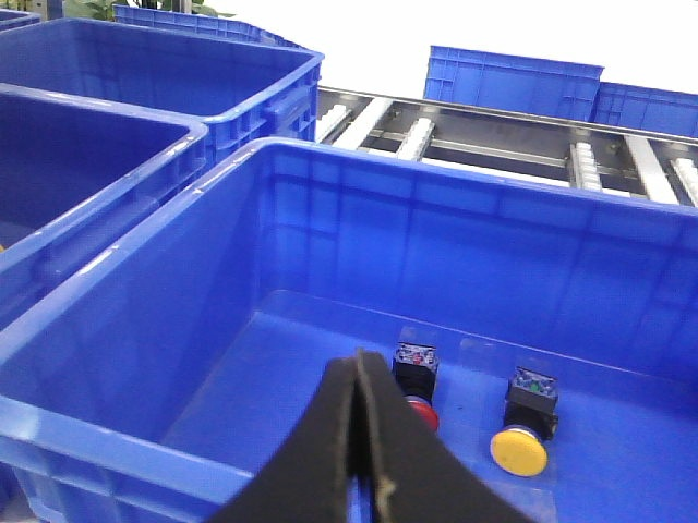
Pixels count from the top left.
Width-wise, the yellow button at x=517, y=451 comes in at 36 millimetres.
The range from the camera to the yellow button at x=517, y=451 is 368 millimetres.
